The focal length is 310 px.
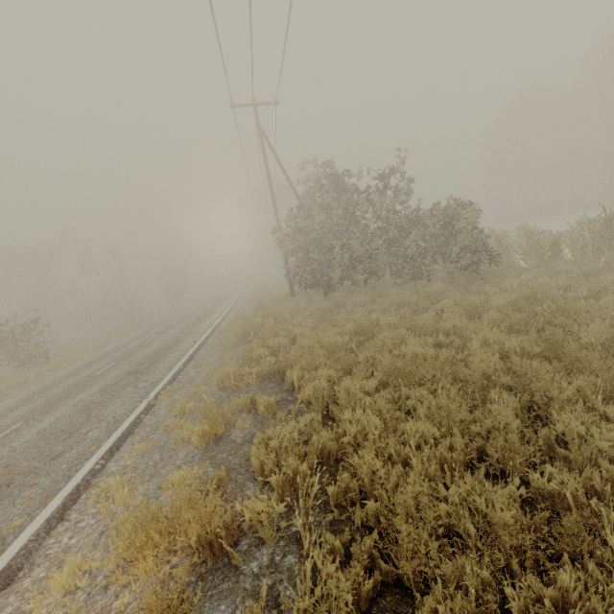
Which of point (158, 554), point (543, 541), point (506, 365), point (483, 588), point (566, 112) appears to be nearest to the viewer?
point (483, 588)

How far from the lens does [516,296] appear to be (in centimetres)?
759

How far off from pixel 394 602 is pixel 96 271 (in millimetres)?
32536

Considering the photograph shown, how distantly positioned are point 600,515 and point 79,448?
7.74 metres

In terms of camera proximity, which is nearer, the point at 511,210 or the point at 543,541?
the point at 543,541

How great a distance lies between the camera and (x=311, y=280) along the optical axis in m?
16.2

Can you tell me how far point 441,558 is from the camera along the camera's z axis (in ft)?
8.48

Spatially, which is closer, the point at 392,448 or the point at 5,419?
the point at 392,448

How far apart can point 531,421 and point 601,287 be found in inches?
216

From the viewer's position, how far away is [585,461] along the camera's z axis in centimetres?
302

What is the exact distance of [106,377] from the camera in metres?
10.9

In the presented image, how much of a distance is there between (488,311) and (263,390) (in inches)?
240

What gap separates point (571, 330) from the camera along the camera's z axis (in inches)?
213

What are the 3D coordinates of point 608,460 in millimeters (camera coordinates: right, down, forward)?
(3014, 1528, 3066)

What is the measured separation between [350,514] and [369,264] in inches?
483

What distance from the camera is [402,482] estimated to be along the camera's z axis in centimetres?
305

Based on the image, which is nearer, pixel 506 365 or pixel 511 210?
pixel 506 365

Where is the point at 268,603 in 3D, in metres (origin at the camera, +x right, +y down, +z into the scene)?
(-0.33, 2.49, 2.57)

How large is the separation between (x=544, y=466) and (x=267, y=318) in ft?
39.0

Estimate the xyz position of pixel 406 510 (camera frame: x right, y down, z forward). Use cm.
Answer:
(94, 194, 291)

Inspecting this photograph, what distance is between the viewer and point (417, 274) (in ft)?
42.9

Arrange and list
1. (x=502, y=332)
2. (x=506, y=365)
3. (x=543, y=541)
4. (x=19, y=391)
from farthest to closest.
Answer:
(x=19, y=391)
(x=502, y=332)
(x=506, y=365)
(x=543, y=541)
